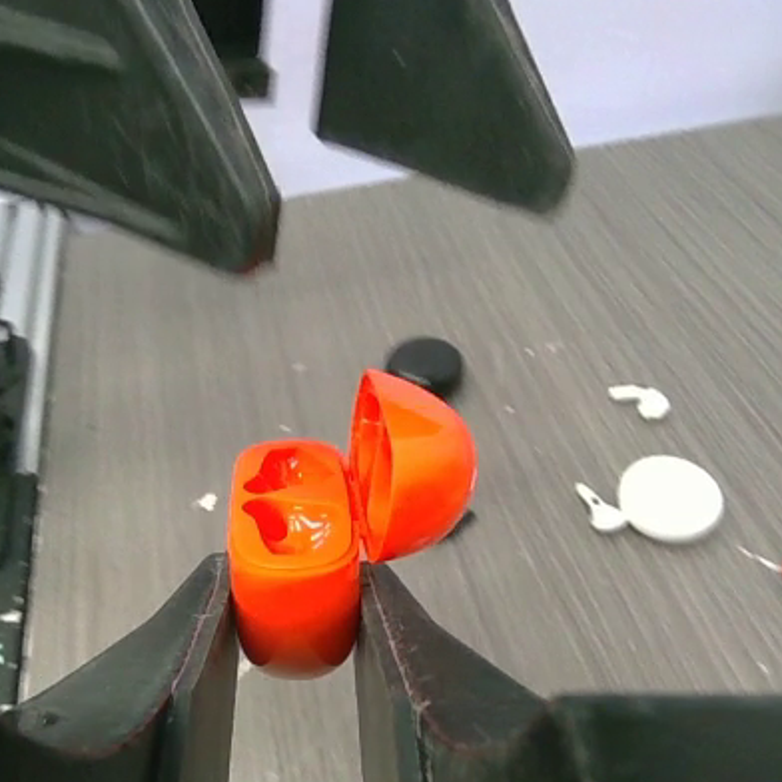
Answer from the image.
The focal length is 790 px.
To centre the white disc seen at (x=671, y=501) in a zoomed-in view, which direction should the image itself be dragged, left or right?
Left.
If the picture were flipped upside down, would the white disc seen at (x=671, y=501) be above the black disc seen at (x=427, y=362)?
Yes.
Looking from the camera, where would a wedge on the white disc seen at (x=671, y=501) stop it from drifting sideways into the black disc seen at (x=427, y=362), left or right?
Left.
